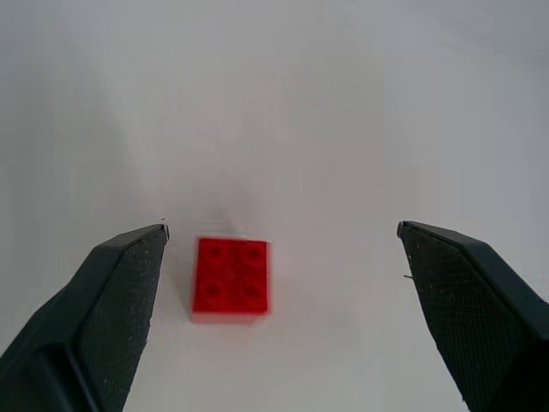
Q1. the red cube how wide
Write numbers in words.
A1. three centimetres

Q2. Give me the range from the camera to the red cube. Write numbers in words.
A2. fourteen centimetres

